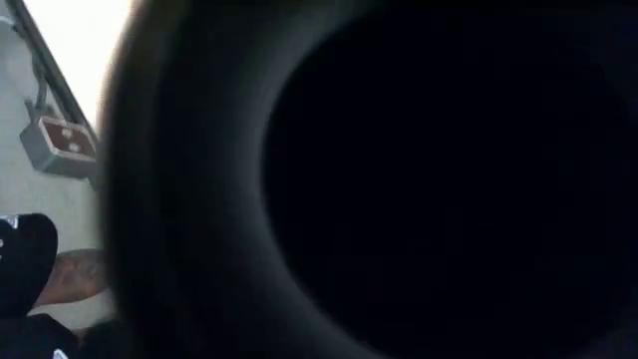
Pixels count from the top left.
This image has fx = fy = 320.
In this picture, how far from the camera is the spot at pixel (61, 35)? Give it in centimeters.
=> The distance between the lens and the spot at pixel (61, 35) is 36.9 cm.
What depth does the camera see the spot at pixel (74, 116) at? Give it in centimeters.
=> The spot at pixel (74, 116) lies at roughly 34.2 cm from the camera.
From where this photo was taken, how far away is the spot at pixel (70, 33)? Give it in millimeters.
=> The spot at pixel (70, 33) is at a depth of 367 mm.
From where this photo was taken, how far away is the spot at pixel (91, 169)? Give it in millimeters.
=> The distance from the camera to the spot at pixel (91, 169) is 309 mm.
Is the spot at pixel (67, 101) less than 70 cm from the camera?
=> yes
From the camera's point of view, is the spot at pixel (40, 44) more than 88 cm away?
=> no
